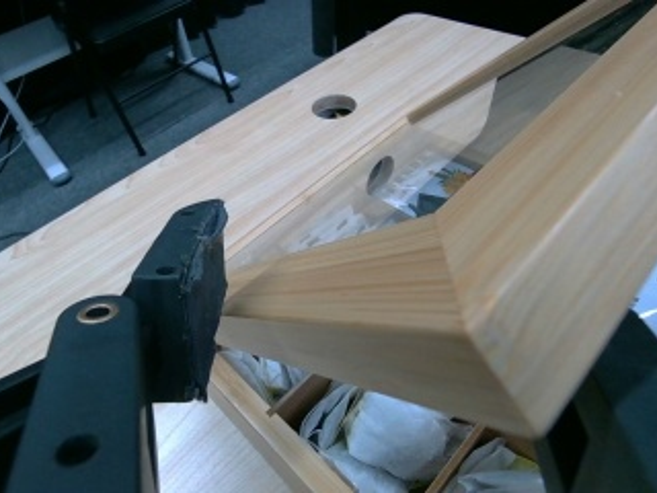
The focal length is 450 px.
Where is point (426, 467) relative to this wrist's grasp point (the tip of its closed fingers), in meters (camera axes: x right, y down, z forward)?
(0.048, 0.104, 0.097)

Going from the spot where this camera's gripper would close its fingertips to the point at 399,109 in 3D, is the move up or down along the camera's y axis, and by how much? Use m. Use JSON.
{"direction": "up", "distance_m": 0.143}

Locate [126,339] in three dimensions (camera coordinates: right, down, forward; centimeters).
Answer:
(-3.3, 1.5, 6.9)

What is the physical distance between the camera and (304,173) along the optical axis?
428mm

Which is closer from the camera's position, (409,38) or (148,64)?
(409,38)

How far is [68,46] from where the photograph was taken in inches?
61.03

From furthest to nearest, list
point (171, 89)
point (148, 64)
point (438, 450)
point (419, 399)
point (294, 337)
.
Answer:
point (148, 64) > point (171, 89) > point (438, 450) > point (294, 337) > point (419, 399)

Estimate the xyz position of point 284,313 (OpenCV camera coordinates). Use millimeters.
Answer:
(-10, 15, 100)

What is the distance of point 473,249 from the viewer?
0.070 m

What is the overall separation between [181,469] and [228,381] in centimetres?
8.8

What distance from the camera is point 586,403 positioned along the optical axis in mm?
69

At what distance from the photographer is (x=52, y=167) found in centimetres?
155.0

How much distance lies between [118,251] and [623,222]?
1.262 feet

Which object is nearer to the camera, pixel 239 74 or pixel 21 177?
pixel 21 177

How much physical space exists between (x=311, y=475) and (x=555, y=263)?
156 mm

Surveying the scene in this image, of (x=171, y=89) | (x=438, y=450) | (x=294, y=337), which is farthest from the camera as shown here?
(x=171, y=89)

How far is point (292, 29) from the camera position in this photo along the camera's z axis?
2234mm

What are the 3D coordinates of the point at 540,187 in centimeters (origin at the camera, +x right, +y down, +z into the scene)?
(3.2, -0.9, 7.1)

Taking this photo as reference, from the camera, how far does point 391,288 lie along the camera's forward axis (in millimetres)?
77

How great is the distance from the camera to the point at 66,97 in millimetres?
1915

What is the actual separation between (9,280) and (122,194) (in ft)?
0.415

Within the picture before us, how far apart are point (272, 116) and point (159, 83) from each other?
174.3 centimetres

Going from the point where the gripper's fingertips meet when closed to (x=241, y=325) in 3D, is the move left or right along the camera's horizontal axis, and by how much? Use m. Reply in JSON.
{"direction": "left", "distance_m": 0.022}

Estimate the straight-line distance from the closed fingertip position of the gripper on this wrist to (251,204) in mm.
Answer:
307

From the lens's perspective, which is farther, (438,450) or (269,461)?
(269,461)

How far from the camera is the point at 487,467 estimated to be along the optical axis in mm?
199

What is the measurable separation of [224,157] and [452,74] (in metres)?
0.281
